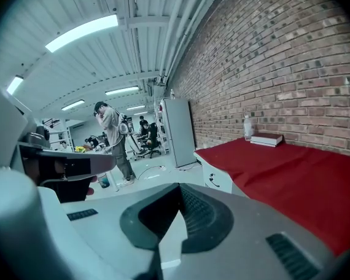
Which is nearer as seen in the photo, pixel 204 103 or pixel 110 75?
pixel 204 103

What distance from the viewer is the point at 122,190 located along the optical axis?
1.456 meters

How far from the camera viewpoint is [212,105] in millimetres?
1244

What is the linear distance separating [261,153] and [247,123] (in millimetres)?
356

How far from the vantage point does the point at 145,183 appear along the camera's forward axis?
5.304 feet

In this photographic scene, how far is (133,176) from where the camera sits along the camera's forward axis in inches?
67.64

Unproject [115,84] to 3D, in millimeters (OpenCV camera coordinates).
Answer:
(-2053, -1885, 2634)

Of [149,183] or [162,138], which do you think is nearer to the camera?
[149,183]

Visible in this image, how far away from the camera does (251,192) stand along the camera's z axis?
23.2 cm

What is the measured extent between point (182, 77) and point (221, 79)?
4.429 ft

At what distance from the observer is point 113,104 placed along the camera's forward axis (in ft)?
13.569

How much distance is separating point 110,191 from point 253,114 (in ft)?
8.036

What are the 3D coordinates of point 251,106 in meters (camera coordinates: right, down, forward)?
(0.710, -0.313, 0.687)

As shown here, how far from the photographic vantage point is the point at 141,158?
10.567 feet

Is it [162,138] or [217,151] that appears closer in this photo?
[217,151]

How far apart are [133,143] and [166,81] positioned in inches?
95.11

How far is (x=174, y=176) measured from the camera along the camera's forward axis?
1.754 metres
